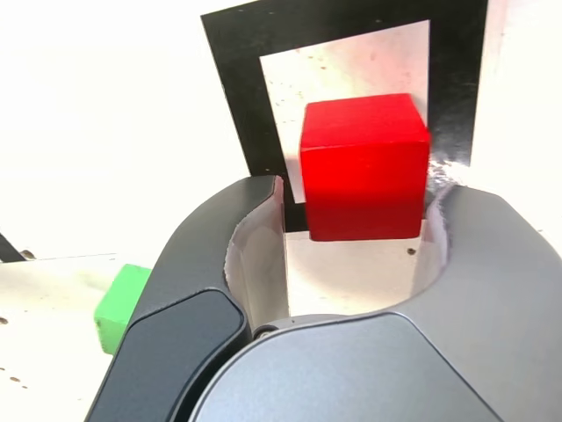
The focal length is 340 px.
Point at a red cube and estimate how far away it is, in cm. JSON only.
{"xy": [363, 145], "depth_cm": 10.5}
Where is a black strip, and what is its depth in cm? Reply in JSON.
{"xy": [244, 32], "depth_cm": 12.6}
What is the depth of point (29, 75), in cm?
14.6
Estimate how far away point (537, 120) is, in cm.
13.2
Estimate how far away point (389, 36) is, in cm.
12.1
